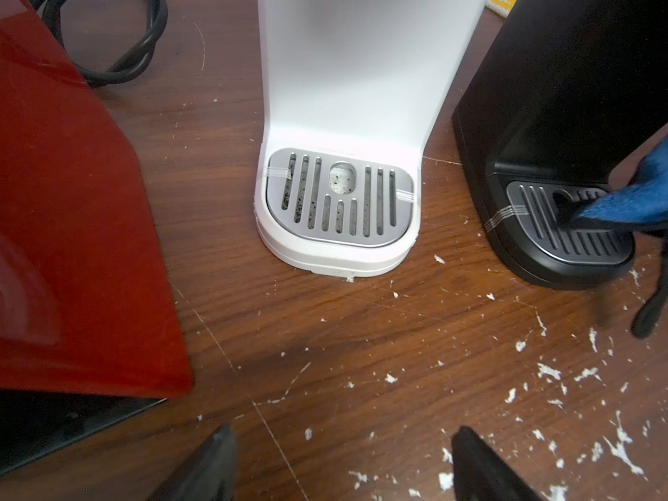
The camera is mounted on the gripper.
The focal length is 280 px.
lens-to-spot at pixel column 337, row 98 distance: 7.4in
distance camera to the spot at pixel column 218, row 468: 3.1in
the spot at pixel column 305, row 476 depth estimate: 5.5in
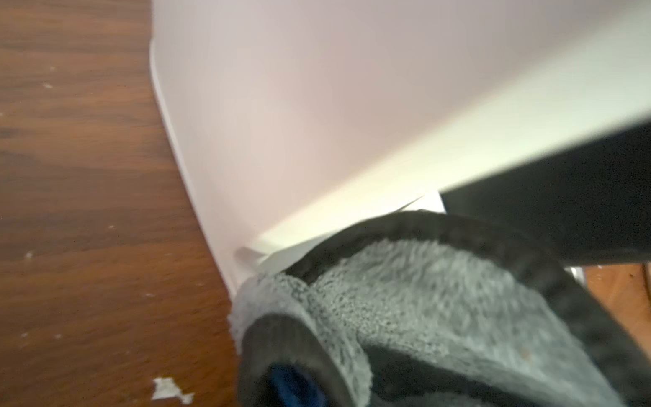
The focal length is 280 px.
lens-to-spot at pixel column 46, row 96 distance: 3.9in
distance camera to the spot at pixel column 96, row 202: 4.0in
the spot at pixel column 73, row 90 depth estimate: 4.1in
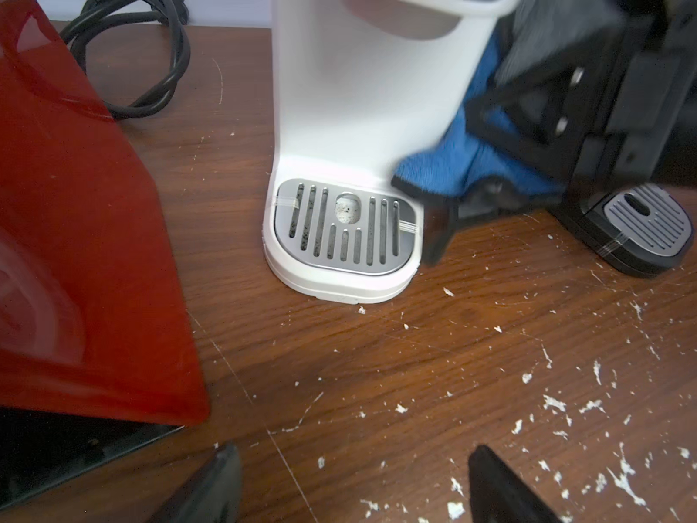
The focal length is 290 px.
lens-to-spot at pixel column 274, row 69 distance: 7.0in
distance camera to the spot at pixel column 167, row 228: 8.2in
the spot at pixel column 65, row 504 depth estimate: 5.2in
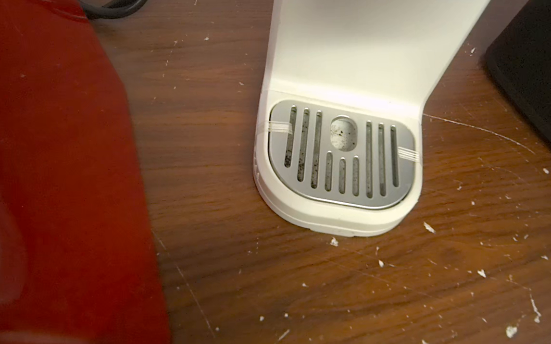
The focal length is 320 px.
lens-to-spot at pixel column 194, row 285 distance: 7.5in
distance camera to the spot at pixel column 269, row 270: 7.8in
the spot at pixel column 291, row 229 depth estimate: 8.3in
